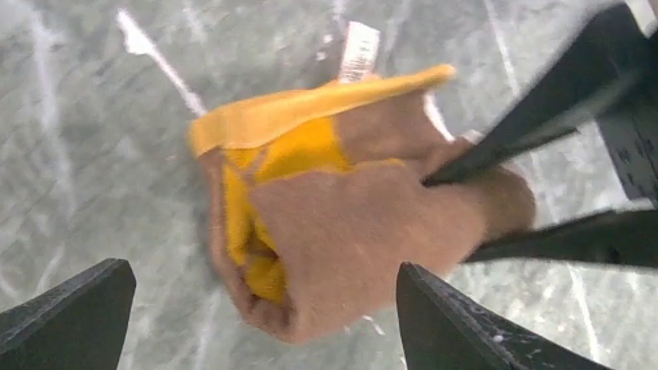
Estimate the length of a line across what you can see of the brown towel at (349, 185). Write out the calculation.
Actual size ≈ 12.7 cm
Opposite edges: (210, 249), (451, 139)
Size in pixels = √((451 - 210)² + (249 - 139)²) = 265 px
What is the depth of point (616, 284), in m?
0.363
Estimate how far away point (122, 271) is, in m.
0.145
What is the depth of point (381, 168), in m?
0.240
